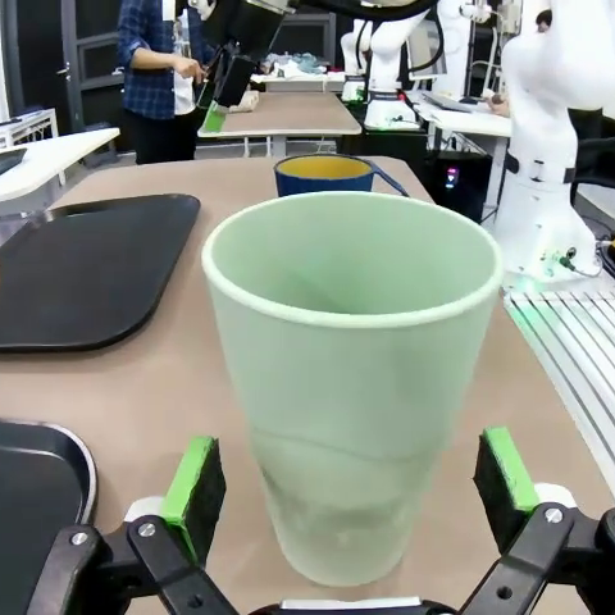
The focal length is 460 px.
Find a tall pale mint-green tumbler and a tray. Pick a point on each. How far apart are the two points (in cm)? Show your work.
Tall pale mint-green tumbler: pixel (354, 297), depth ≈ 17.5 cm
Tray: pixel (18, 481), depth ≈ 21.7 cm
Difference in the image plane ≈ 22.7 cm
Depth difference = 21.7 − 17.5 = 4.2 cm
Distance = √(difference in the image plane² + depth difference²) = √(22.7² + 4.2²) = 23.1 cm
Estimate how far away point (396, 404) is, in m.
0.111
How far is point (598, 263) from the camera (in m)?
0.750
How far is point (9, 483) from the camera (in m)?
0.214
